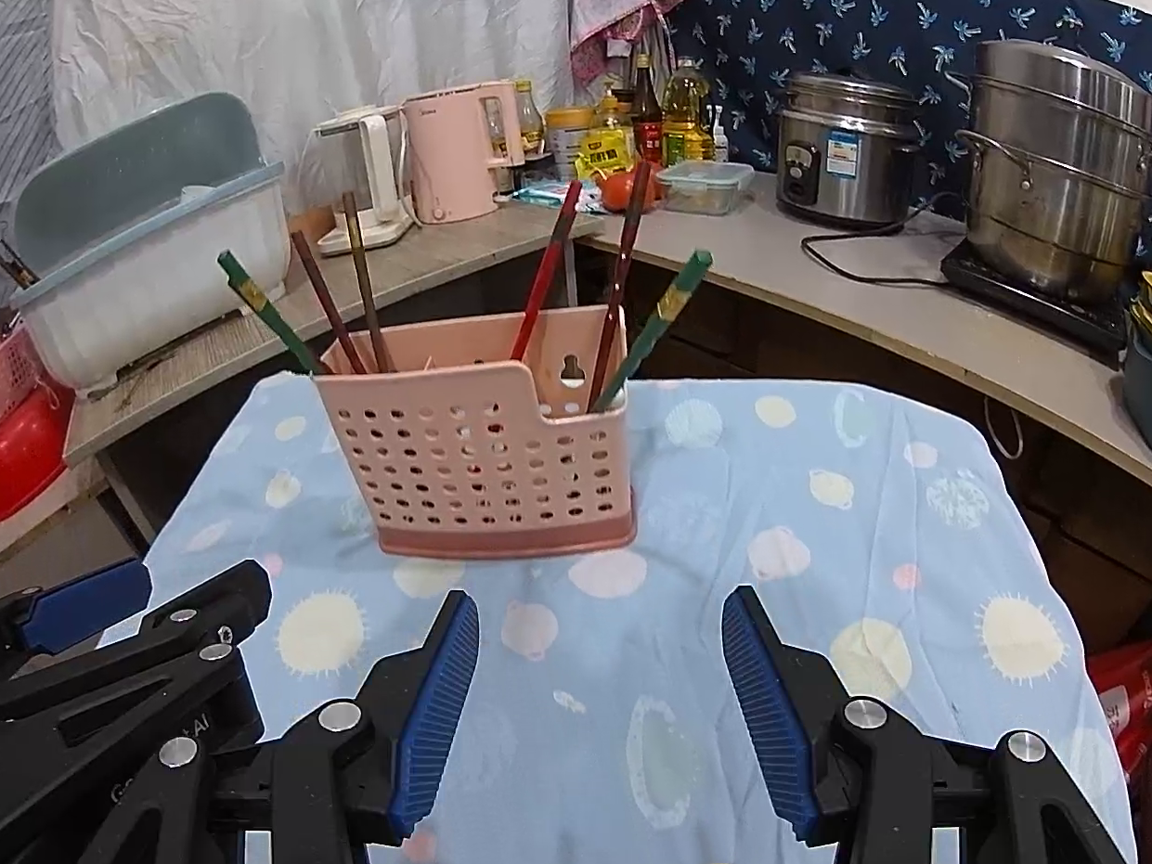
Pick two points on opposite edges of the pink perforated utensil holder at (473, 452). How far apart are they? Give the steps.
Actual size ~ 15.9 cm
Edge pixels: (462, 318), (485, 558)
Apparent size = sqrt((485 - 462)**2 + (558 - 318)**2) = 241 px
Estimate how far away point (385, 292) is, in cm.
65.5
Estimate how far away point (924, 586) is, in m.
0.32
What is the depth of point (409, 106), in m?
0.77
